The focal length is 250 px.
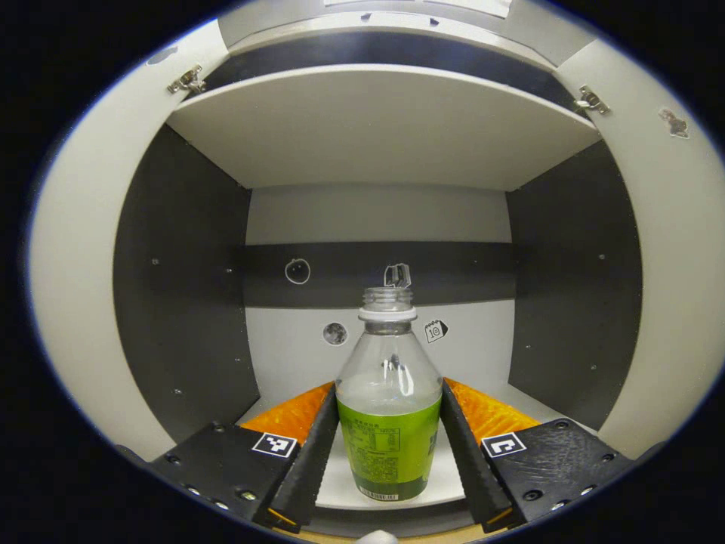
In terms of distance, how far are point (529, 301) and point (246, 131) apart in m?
0.488

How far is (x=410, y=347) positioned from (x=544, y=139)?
0.999 feet

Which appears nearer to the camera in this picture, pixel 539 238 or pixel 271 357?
pixel 539 238

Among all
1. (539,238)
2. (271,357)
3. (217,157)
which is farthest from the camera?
(271,357)

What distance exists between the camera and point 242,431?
6.8cm

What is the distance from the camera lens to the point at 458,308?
1.243ft

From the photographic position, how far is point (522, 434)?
0.180 feet

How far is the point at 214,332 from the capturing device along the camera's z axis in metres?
0.275

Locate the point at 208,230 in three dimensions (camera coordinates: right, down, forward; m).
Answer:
(-0.204, -0.061, 0.270)

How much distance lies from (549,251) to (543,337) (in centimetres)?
15.3

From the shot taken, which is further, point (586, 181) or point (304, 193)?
point (304, 193)

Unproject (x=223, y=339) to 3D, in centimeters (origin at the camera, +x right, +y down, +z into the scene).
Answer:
(-20.1, 10.5, 29.3)

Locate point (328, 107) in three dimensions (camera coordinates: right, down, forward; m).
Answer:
(-0.040, -0.178, 0.182)

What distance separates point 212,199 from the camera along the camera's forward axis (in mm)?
269

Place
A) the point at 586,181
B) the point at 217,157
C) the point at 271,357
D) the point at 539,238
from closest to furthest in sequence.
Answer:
1. the point at 586,181
2. the point at 217,157
3. the point at 539,238
4. the point at 271,357

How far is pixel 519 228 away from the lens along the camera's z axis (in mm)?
360

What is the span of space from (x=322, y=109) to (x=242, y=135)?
0.099 meters

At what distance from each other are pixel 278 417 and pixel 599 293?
32.9cm

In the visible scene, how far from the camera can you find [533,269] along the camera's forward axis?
32.4 centimetres

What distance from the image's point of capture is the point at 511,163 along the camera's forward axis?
0.270 meters

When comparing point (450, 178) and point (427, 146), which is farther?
point (450, 178)

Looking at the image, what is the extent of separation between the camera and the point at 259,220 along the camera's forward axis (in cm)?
37.5

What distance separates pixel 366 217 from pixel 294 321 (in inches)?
8.55
